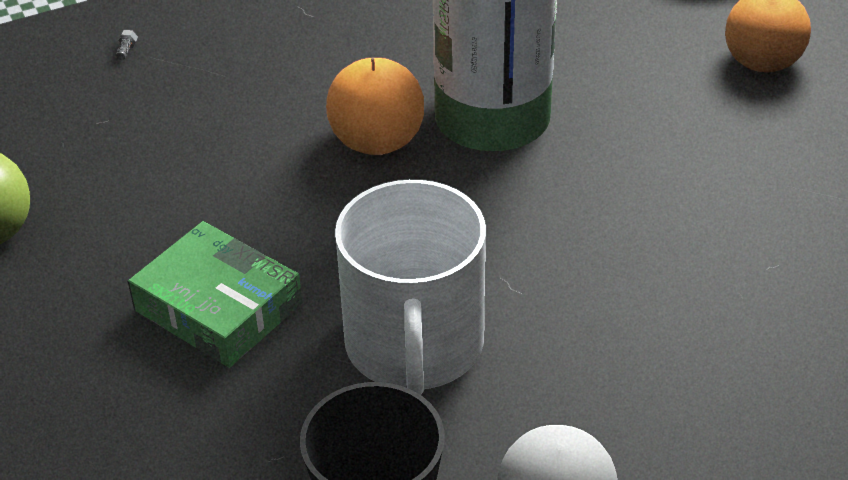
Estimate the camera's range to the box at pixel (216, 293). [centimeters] 91.5
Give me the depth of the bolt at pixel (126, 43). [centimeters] 114.7
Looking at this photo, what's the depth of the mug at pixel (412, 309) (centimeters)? 82.6
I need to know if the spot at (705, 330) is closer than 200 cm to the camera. Yes
